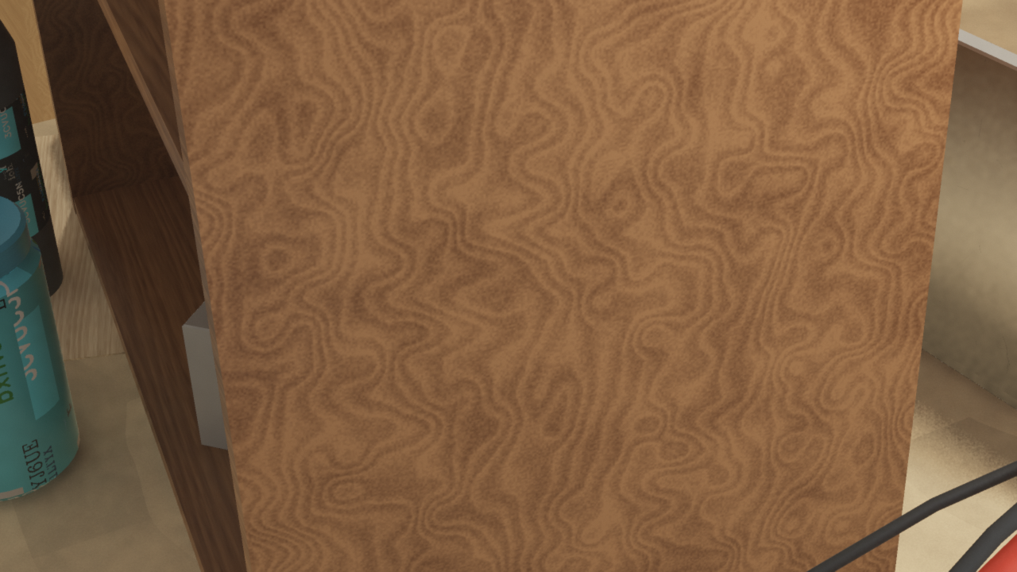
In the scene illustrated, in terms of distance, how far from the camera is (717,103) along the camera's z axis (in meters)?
0.524

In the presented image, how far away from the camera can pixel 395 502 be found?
558mm

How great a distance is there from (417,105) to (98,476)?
381 mm

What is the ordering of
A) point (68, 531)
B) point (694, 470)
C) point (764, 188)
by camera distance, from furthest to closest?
point (68, 531) → point (694, 470) → point (764, 188)

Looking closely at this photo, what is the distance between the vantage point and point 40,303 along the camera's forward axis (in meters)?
0.756

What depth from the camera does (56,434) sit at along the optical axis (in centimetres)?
78.5

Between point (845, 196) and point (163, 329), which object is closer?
point (845, 196)

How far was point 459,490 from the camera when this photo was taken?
56.6 cm

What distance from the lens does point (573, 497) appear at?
1.923 feet

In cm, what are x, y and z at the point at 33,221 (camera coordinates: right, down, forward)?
(-24.7, -3.4, 90.2)

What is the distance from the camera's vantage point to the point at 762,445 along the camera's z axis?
60.7 centimetres

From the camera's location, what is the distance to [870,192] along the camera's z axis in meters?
0.565

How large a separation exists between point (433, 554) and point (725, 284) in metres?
0.132

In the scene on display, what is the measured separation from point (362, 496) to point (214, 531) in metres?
0.215

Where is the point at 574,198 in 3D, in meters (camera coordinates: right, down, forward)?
(0.020, -0.026, 0.523)

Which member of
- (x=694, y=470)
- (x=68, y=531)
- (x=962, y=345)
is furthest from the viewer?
(x=962, y=345)

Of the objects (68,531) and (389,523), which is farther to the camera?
(68,531)

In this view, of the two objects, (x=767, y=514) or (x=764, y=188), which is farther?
(x=767, y=514)

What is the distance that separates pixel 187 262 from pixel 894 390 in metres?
0.445

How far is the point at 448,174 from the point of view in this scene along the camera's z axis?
50.2 centimetres

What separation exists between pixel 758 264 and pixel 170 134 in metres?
0.193

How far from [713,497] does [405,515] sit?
0.116m

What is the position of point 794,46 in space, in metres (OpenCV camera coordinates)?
(0.087, -0.072, 0.524)
